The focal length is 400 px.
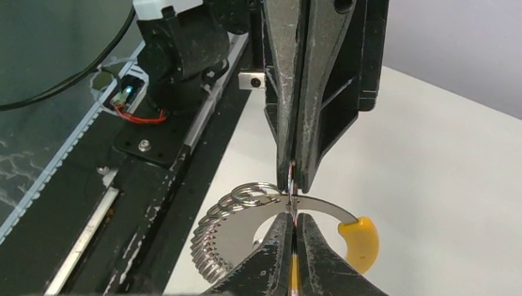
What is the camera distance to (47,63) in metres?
0.54

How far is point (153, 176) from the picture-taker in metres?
0.47

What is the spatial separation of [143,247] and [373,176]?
0.31 metres

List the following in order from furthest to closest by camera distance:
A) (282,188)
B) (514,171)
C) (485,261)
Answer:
(514,171)
(485,261)
(282,188)

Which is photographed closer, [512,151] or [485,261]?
[485,261]

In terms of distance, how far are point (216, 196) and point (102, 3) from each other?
353 mm

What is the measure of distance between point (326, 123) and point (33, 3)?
1.837ft

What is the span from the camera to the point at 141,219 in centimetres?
44.3

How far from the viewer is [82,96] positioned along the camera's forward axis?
52.3 centimetres

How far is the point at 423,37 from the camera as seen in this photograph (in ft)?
2.32

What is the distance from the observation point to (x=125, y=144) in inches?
19.14

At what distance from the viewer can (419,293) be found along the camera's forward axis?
0.45 m

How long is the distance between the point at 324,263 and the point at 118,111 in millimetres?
463

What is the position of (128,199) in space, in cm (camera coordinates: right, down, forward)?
(-14.4, 5.7, 45.3)

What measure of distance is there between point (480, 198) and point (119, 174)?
0.49 meters

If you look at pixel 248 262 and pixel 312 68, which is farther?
pixel 312 68

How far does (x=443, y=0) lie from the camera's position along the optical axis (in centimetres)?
64.9

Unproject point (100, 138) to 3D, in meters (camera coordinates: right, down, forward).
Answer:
(-0.185, -0.010, 0.491)

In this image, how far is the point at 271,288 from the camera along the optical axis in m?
0.08

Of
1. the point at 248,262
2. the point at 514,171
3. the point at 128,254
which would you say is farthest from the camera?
the point at 514,171

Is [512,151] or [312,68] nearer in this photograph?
[312,68]

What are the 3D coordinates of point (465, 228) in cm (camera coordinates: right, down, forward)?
(27.9, 11.0, 52.0)

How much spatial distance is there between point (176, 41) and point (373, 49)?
25.8 cm
